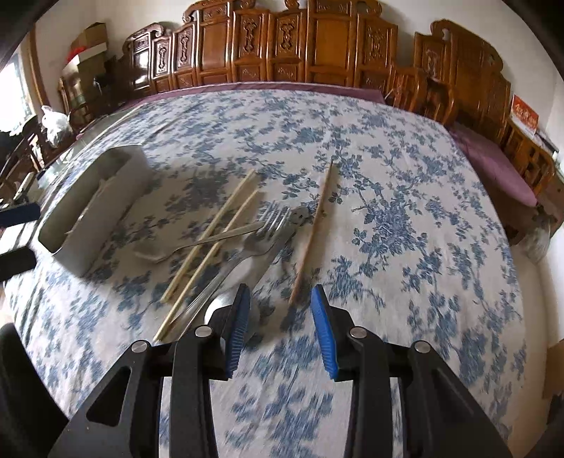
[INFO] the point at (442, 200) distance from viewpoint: 241 mm.
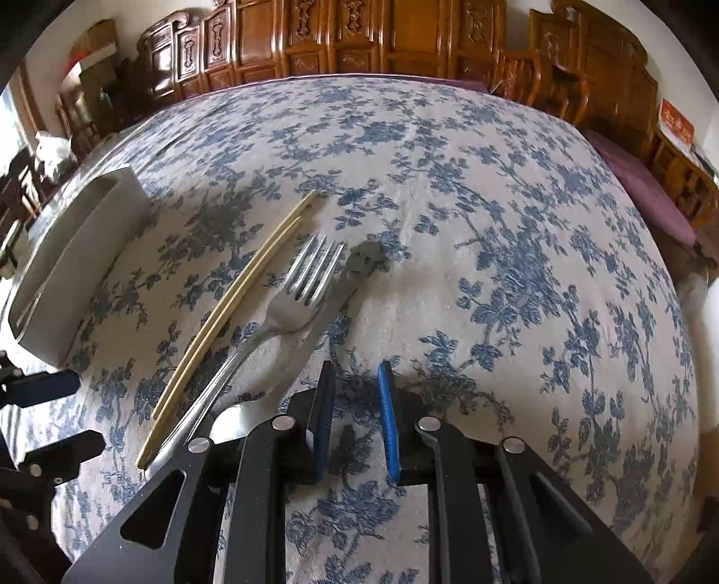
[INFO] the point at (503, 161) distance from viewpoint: 227 mm.
